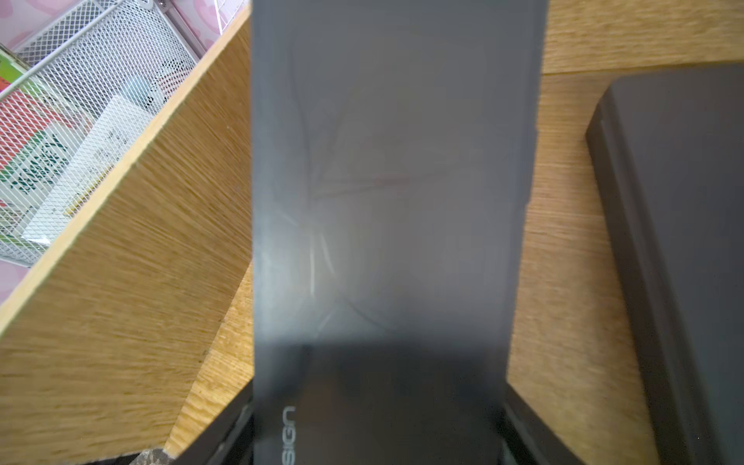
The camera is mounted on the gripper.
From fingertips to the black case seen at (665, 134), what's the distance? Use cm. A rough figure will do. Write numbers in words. fifteen centimetres
